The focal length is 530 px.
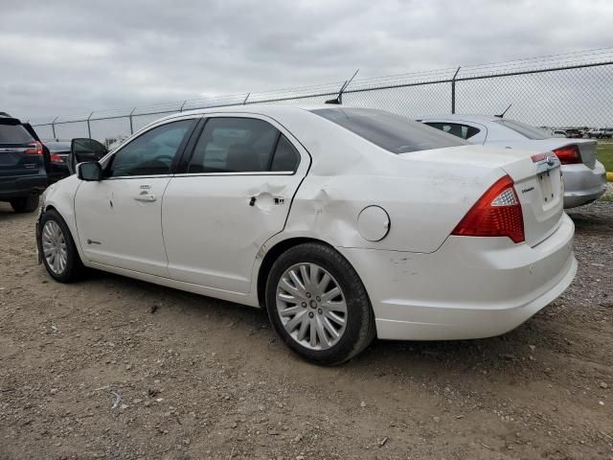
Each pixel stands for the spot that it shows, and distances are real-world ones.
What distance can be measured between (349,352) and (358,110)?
1.64 meters

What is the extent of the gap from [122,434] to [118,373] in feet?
2.23

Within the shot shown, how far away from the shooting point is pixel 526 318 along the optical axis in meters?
2.65

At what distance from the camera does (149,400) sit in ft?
9.29

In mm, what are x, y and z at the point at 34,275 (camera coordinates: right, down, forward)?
(-2723, 456, 5266)

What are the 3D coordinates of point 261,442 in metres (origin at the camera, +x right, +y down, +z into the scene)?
(-0.21, 0.99, 2.45)

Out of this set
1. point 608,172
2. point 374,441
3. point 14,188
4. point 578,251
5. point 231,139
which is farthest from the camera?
point 608,172

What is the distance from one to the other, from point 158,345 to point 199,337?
28cm

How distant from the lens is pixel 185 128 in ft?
12.7

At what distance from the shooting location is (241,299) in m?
3.43

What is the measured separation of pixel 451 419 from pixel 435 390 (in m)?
0.28

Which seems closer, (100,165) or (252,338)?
(252,338)

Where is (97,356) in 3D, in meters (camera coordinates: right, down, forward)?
(-1.35, 0.82, 3.38)

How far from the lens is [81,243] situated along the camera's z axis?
15.1ft

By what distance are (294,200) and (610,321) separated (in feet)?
7.77

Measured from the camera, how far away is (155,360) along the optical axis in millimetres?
3301

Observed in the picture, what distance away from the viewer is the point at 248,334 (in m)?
3.64

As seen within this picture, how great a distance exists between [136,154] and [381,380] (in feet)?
8.54

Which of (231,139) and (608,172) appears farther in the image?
(608,172)

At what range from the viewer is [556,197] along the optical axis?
10.2 feet

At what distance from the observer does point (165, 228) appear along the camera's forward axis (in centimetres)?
376

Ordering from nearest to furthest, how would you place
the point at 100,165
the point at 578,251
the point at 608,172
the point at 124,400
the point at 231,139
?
1. the point at 124,400
2. the point at 231,139
3. the point at 100,165
4. the point at 578,251
5. the point at 608,172
